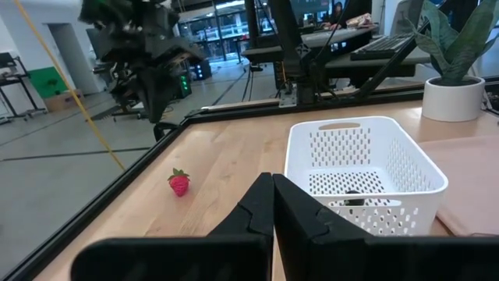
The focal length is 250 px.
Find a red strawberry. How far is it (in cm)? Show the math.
Pixel: (179, 179)
Opposite edges: (169, 178), (188, 187)
Apparent size = √((188 − 169)² + (187 − 178)²) = 21 px
True size ≈ 3.5 cm
Distance = focal length × true size ÷ apparent size = 250 × 3.5 ÷ 21 = 41.7 cm
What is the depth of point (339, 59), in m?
0.96
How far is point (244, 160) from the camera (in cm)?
49.4
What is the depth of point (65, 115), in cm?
466.2
